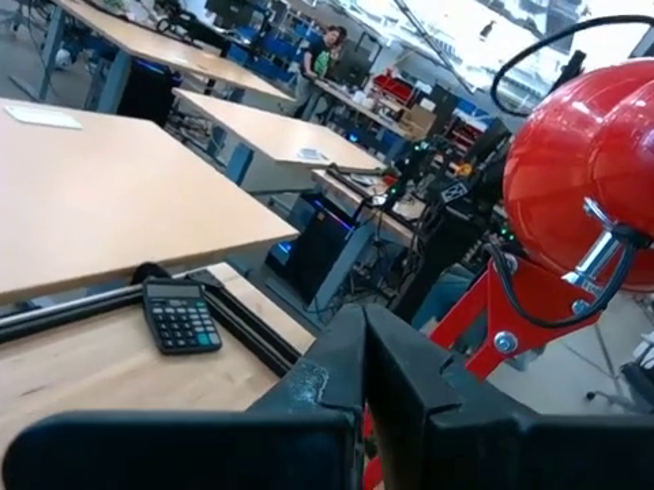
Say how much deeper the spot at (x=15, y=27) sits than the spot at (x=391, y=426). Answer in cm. about 409 centimeters
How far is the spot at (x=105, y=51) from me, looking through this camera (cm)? about 311 centimeters
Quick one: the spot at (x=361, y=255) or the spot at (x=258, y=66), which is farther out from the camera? the spot at (x=258, y=66)
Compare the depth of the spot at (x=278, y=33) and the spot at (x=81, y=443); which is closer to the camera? the spot at (x=81, y=443)
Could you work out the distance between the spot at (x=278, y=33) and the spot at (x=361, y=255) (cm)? about 359 centimeters
